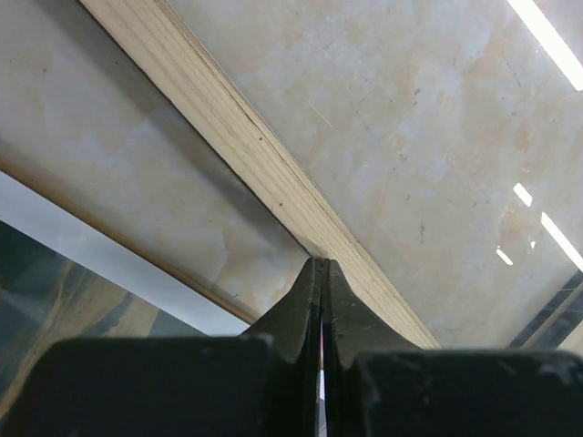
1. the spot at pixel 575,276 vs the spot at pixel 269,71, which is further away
the spot at pixel 575,276
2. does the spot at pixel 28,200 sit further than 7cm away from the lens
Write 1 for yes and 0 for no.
1
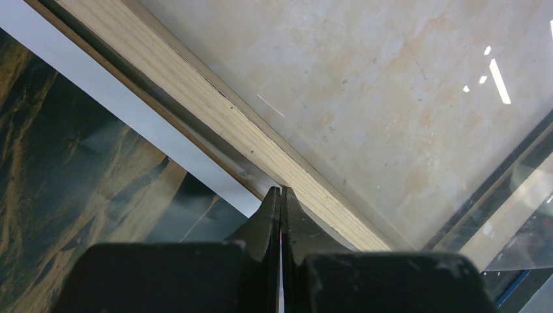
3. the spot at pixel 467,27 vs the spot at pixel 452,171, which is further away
the spot at pixel 452,171
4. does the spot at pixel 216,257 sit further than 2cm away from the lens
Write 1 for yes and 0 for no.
1
